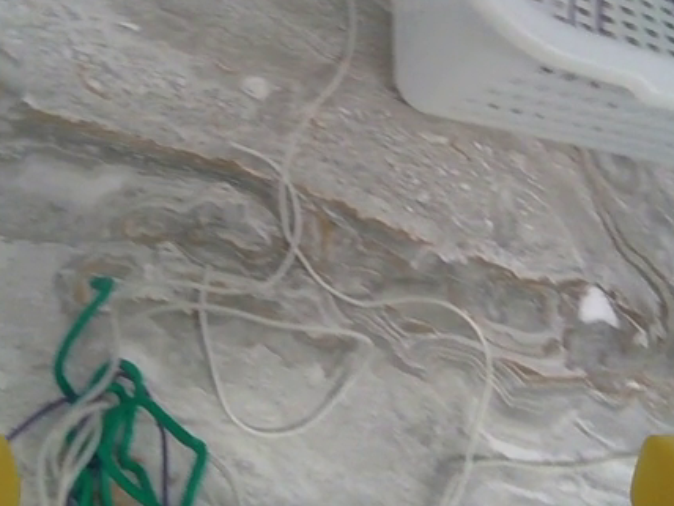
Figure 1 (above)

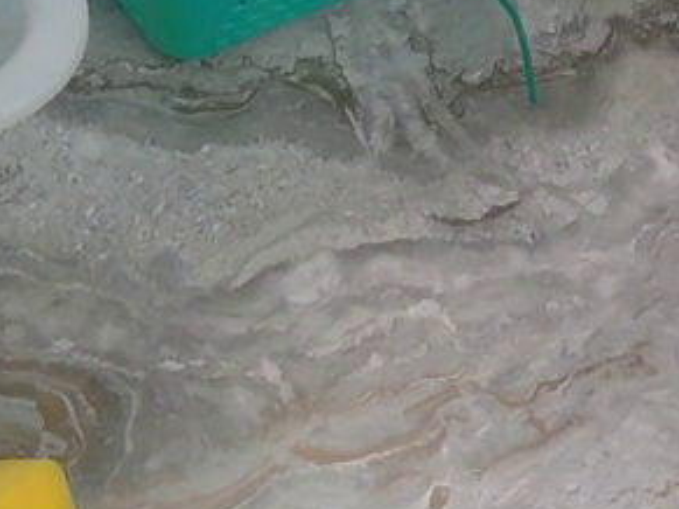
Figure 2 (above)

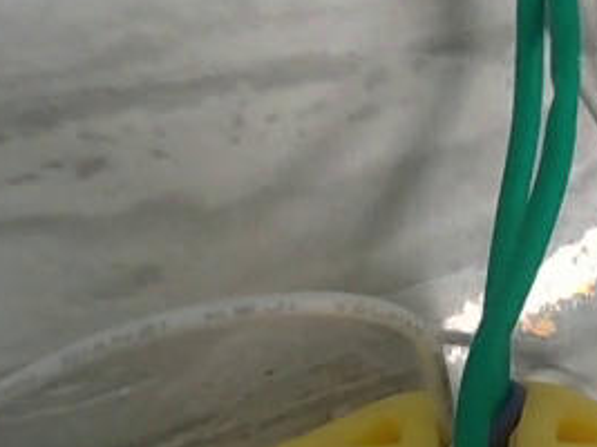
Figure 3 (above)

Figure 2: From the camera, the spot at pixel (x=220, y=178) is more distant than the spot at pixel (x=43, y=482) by 0.251 meters.
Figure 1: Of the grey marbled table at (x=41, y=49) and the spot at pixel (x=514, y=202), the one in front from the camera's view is the grey marbled table at (x=41, y=49).
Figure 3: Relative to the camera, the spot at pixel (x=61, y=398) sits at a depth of 0.094 meters.
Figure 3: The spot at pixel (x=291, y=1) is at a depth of 0.091 meters.
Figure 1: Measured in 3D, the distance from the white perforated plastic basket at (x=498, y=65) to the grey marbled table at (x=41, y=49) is 0.160 meters.
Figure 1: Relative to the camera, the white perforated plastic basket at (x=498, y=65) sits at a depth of 0.200 meters.
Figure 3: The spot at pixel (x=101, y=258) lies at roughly 0.092 meters from the camera.
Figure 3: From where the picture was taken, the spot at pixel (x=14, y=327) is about 0.091 meters away.
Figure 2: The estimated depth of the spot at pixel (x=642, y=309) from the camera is 0.357 meters.
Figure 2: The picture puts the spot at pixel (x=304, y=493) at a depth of 0.305 meters.
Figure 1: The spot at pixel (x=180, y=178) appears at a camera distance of 0.224 meters.
